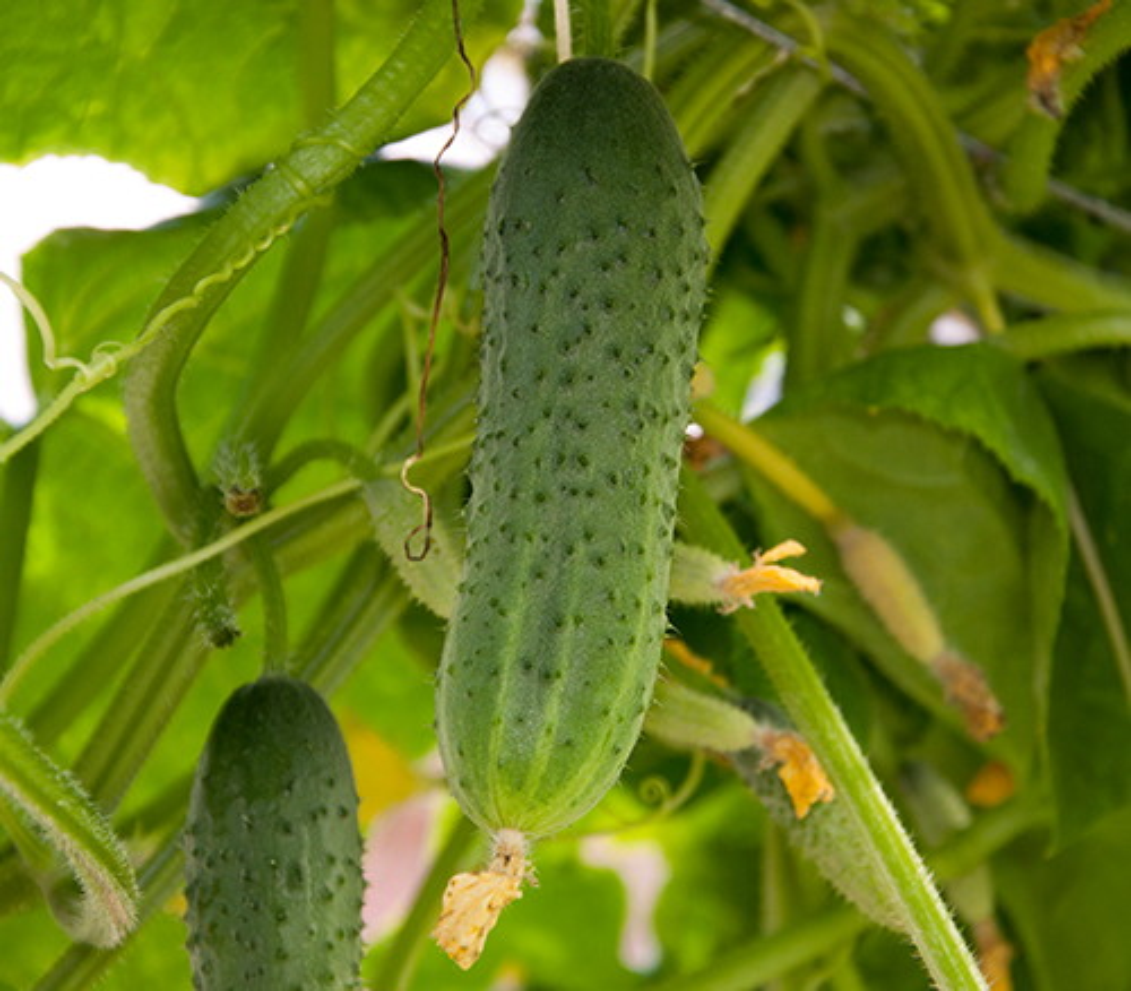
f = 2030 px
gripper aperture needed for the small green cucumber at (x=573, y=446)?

Somewhere near 2.9cm.

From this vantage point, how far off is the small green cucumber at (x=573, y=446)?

About 29.7cm from the camera.

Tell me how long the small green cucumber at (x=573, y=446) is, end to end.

It's about 11.4cm long.

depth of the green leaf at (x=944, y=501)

Roughly 41.1cm from the viewpoint.

